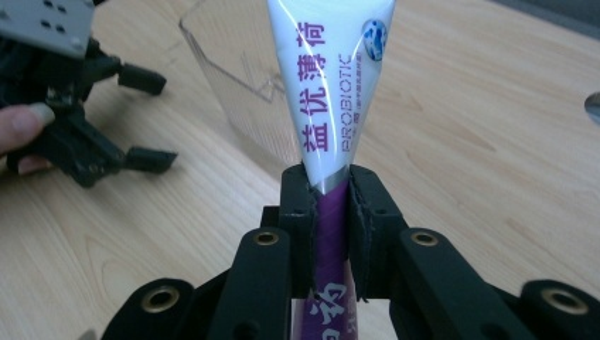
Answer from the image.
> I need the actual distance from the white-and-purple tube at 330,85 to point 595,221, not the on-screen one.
The distance is about 26.5 cm.
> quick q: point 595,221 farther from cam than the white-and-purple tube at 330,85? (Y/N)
Y
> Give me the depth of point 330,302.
Close to 9.4 cm.
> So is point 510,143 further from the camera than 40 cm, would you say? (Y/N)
N
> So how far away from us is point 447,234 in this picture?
About 23.3 cm.
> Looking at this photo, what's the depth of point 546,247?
The camera is 22.4 cm from point 546,247.
